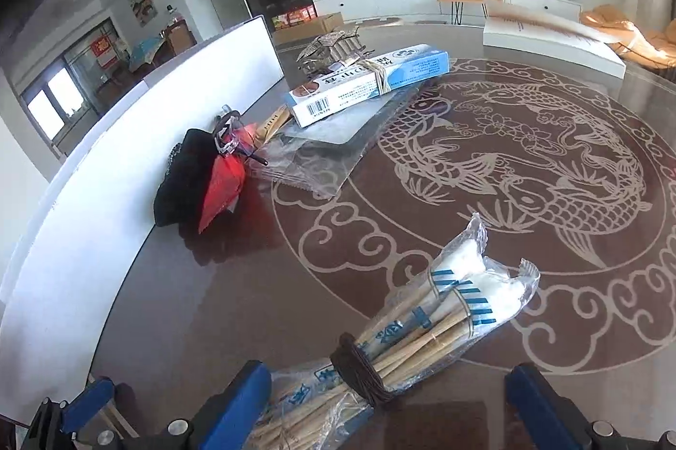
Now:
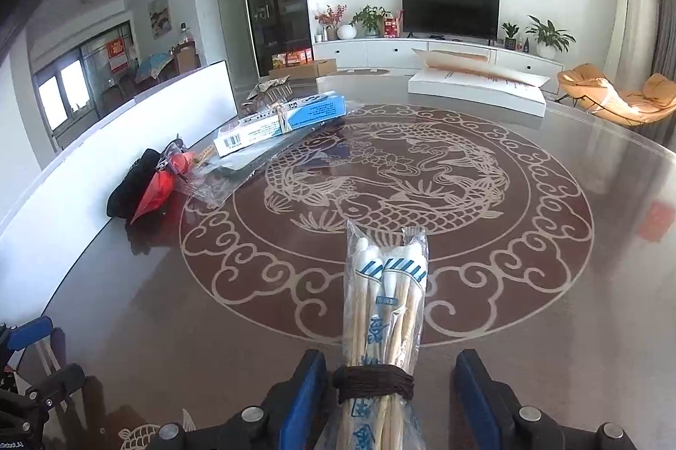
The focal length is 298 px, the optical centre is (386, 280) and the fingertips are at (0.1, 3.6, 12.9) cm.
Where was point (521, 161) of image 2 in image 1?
[637, 137]
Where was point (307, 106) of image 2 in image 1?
[408, 62]
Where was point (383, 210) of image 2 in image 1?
[558, 201]
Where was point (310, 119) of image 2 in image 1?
[412, 77]
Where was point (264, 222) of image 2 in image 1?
[422, 218]
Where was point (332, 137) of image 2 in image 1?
[439, 99]
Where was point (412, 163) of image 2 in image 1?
[552, 138]
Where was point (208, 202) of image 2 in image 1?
[312, 190]
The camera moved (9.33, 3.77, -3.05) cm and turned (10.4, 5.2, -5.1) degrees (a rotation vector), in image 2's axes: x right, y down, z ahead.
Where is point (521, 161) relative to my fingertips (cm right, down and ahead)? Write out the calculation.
Match in image 1: (637, 137)
Lens distortion: too large to triangulate
Depth by eye ≈ 24.4 cm
Right of the camera ≈ 12.7 cm
Down from the camera ≈ -11.2 cm
From the fingertips = (right, down, depth) - fingertips = (12.7, -11.2, 24.4) - (0.1, 3.6, 12.9) = (12.6, -14.8, 11.5) cm
Between the fingers? no
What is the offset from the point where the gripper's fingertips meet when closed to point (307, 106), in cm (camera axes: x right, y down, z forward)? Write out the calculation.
Match in image 1: (408, 62)
Lens distortion: too large to triangulate
Depth by eye ≈ 26.1 cm
Right of the camera ≈ -8.2 cm
Down from the camera ≈ -17.8 cm
From the fingertips = (right, down, depth) - fingertips = (-8.2, -17.8, 26.1) - (0.1, 3.6, 12.9) = (-8.3, -21.4, 13.2) cm
Between the fingers? no
